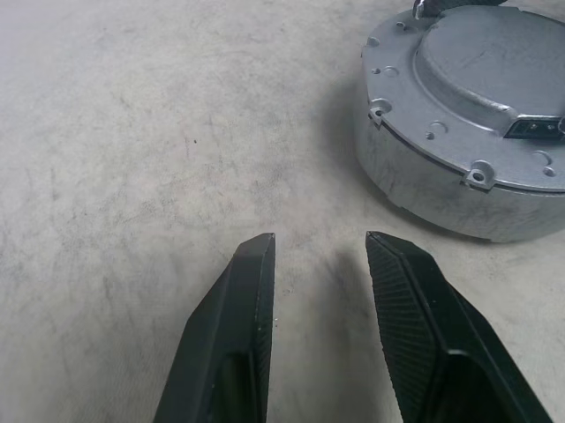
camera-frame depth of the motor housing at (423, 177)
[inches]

3.8 in

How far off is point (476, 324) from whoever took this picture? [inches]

2.6 in

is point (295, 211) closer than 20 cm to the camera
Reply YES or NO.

YES

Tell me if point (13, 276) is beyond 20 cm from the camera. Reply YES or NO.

NO

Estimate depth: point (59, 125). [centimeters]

14.7 cm

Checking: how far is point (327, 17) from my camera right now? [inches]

7.6 in

